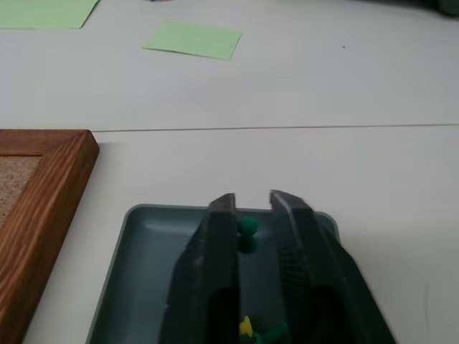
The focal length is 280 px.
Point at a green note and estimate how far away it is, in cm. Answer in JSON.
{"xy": [179, 37], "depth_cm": 25.5}
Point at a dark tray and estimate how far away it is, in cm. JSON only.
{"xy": [155, 234], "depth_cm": 12.5}
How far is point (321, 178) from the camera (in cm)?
15.8
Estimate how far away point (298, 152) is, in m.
0.17
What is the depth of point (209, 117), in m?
0.19
